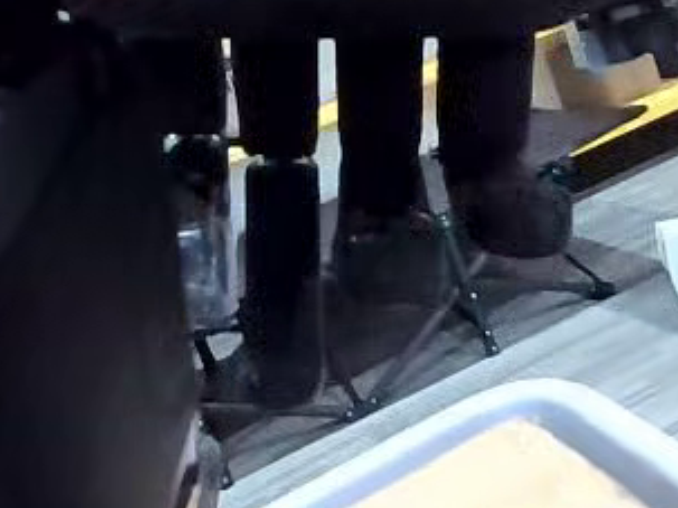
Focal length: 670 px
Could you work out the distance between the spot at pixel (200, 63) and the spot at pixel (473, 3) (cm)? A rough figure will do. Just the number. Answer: 5
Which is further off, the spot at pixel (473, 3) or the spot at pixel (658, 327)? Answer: spot at pixel (658, 327)
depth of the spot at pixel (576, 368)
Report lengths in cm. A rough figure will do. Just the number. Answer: 135
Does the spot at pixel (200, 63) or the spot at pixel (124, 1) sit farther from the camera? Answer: spot at pixel (200, 63)
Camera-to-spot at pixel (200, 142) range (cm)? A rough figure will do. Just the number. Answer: 11
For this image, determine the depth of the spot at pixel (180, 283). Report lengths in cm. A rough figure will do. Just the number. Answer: 8
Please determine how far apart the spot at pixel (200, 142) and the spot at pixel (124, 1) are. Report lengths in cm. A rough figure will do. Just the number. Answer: 5
